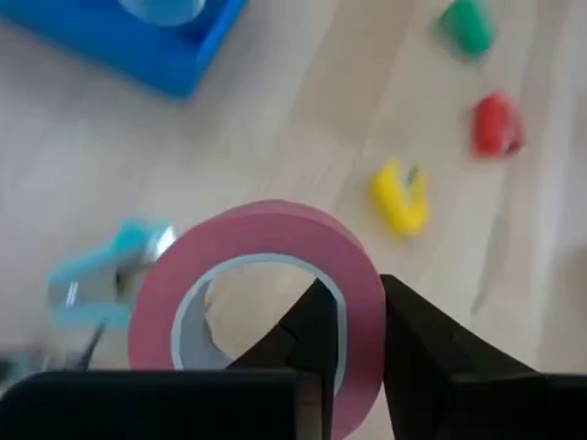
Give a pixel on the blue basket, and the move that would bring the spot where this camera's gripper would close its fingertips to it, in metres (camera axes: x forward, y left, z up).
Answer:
(118, 44), offset (0.061, 0.090, 0.094)

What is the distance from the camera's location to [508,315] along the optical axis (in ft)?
0.750

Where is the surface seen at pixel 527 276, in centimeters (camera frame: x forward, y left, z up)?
(23.9, -14.7, -3.6)

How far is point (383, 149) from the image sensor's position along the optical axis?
0.776 feet

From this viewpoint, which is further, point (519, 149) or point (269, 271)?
point (519, 149)

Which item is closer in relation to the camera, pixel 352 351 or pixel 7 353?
pixel 352 351

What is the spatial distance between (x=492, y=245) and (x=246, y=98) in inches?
6.77

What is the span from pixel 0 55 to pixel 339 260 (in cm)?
20.4

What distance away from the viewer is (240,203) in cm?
20.7

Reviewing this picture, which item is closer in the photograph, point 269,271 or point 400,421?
point 400,421

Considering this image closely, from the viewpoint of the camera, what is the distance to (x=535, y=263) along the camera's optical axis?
24.3cm

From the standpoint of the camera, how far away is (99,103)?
20.2 centimetres

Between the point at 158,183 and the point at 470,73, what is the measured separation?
8.67 inches

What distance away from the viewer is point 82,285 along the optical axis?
172mm

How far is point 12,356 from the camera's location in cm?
16.7

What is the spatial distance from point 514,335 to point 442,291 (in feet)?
0.177

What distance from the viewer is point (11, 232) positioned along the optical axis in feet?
0.585

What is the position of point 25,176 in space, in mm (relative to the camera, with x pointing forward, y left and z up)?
(186, 121, 20)
